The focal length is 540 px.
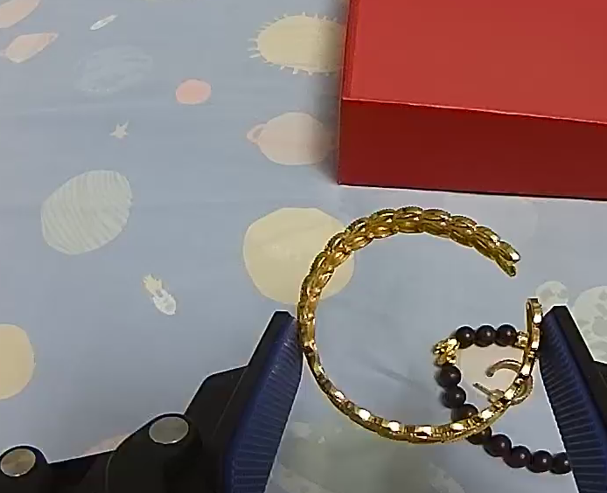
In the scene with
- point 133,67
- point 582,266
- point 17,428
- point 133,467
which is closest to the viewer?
point 133,467

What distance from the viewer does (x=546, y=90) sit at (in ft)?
0.92

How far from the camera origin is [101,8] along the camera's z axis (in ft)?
1.10

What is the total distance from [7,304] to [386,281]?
16.2 cm

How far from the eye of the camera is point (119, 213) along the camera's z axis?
0.23 metres

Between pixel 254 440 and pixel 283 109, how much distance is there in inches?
8.18

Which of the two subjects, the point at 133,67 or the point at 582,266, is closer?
the point at 582,266

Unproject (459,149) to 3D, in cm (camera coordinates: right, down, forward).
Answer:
(6.4, -4.0, 21.5)

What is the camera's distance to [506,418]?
0.18 metres

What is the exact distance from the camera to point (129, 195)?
0.791ft

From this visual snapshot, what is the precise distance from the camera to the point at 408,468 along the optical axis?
0.17 metres

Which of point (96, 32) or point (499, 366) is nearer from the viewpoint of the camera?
point (499, 366)

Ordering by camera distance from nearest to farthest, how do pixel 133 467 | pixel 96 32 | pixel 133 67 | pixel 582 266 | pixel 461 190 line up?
pixel 133 467, pixel 582 266, pixel 461 190, pixel 133 67, pixel 96 32

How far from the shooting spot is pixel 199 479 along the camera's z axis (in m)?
0.08

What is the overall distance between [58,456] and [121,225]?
0.10m

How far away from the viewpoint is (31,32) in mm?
325

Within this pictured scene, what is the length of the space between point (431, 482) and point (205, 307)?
0.10 meters

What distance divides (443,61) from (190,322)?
0.20m

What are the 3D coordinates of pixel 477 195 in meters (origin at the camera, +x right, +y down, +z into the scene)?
(0.078, -0.023, 0.237)

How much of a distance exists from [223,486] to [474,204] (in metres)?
0.19

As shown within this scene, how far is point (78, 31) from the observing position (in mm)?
322

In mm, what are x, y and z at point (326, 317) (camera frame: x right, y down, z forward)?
(8, 27, 205)

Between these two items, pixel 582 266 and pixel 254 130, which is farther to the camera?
pixel 254 130
